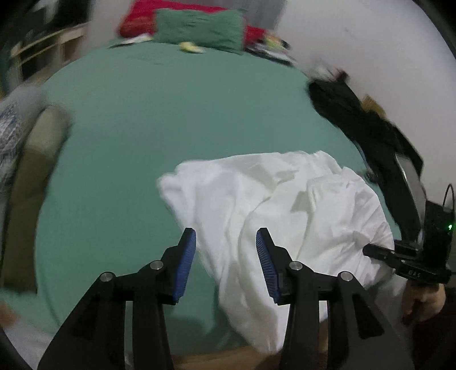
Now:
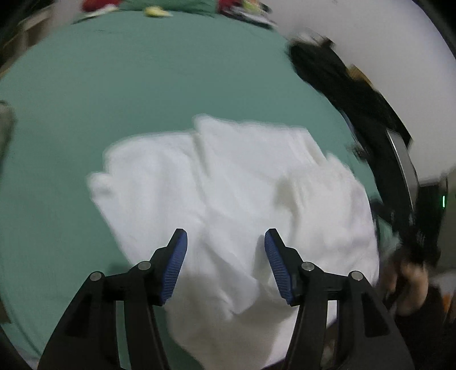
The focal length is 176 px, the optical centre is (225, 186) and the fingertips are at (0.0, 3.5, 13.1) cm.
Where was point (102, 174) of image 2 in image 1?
[172, 175]
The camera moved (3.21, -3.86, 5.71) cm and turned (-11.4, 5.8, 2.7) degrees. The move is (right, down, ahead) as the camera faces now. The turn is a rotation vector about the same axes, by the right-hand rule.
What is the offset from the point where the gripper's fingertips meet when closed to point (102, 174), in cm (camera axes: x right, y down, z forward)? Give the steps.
Match in image 1: (172, 175)
Lens distortion: too large to triangulate
Depth by eye: about 13.7 cm
Right of the camera: about -11.7 cm
Down from the camera: about -1.1 cm
Offset = (right, down, depth) - fingertips = (-11.7, -1.1, 13.7) - (0.0, 3.5, 13.1) = (-11.7, -4.6, 0.6) cm
Between the fingers? no
